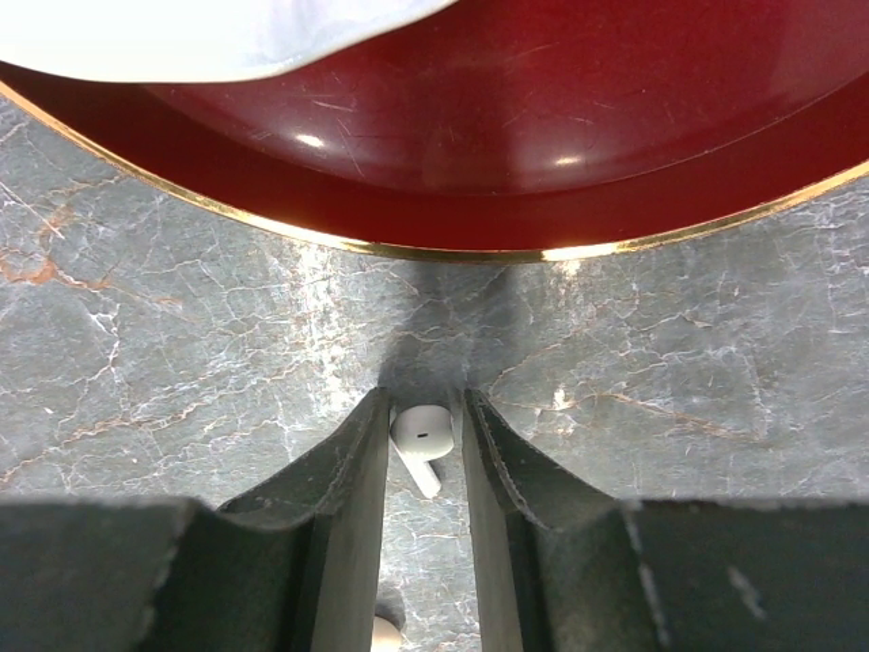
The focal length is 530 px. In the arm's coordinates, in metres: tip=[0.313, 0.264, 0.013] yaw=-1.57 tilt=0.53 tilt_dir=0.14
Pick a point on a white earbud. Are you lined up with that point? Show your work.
White earbud: at (421, 435)
Where the gripper would land: (425, 397)
Error right in the image: about -0.001 m
Error up in the image: about -0.010 m
Image right, in the arm's axes = (cos(yaw), sin(yaw)) = (cos(-1.57), sin(-1.57)) = (0.001, -1.000)
Image up, in the arm's axes = (-sin(yaw), cos(yaw)) = (1.000, 0.001)
Move = error right * image right + error up * image up = -0.001 * (0.001, -1.000) + (-0.010) * (1.000, 0.001) = (-0.010, 0.001) m
Target = tip + move = (0.313, 0.264) + (-0.010, 0.001) = (0.303, 0.265) m
Distance to move = sqrt((-0.010)^2 + 0.001^2) = 0.010 m
Lined up (within 0.02 m)? 0.010 < 0.02, so yes
